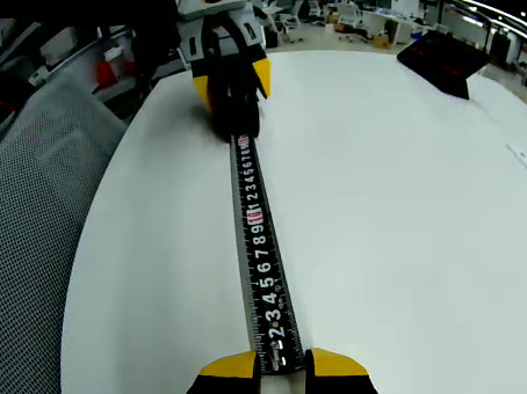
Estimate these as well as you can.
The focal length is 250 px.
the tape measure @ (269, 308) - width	0.03 m
